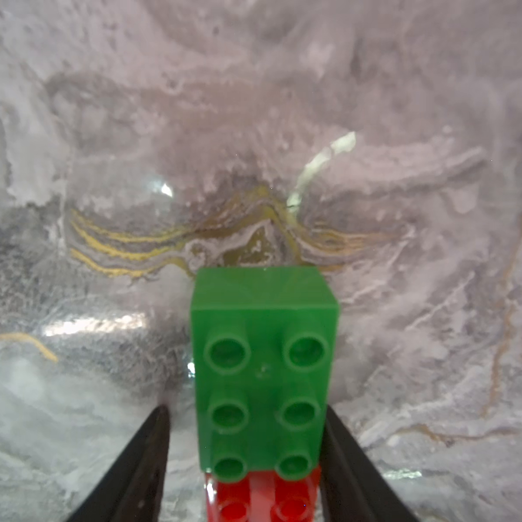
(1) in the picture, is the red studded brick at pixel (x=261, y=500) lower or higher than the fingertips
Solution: Lower
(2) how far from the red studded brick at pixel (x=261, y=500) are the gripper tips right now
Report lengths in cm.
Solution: 2
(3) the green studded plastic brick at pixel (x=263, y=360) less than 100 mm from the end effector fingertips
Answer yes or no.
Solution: Yes
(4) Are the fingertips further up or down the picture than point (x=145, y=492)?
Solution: Up
